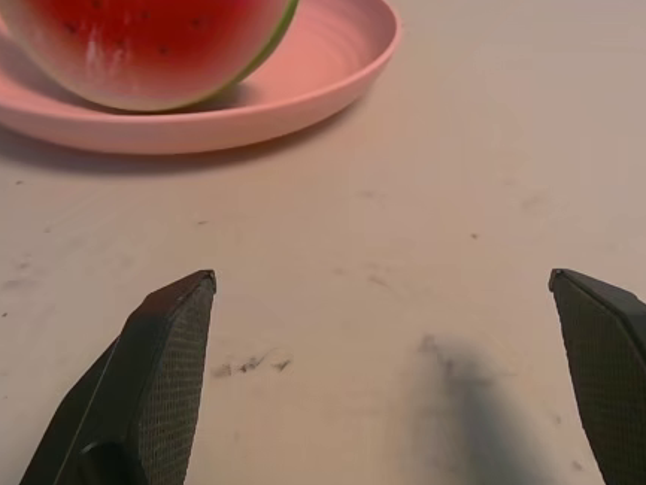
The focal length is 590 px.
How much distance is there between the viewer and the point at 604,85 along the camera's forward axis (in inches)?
11.15

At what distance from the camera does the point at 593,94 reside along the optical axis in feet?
0.905

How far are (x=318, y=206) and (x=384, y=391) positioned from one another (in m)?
0.078

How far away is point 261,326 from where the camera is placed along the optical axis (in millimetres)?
165

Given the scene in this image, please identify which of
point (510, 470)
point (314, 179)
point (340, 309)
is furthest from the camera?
point (314, 179)

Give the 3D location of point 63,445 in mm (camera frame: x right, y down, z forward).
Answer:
(-34, 27, 78)

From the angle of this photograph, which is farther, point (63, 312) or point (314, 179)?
point (314, 179)

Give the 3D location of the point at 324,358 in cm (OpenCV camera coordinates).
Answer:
(0.0, 3.1, 15.7)

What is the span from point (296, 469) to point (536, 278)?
0.318 feet

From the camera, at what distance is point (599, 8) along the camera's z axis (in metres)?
0.364

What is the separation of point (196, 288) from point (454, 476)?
0.238 feet

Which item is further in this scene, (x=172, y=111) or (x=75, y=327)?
(x=172, y=111)

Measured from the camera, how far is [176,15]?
8.33 inches

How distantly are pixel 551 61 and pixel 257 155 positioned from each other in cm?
17.3

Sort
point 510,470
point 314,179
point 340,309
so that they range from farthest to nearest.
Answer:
point 314,179
point 340,309
point 510,470

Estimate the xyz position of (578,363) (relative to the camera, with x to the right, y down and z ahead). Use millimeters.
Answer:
(50, 24, 114)

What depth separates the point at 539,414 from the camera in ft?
0.478

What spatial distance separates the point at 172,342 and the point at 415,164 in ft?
0.486

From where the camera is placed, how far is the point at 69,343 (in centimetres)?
15.5

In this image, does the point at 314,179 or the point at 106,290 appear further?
the point at 314,179

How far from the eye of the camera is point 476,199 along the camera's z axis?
0.214 meters

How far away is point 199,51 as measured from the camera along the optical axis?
21.5cm

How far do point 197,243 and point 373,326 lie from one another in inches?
2.48
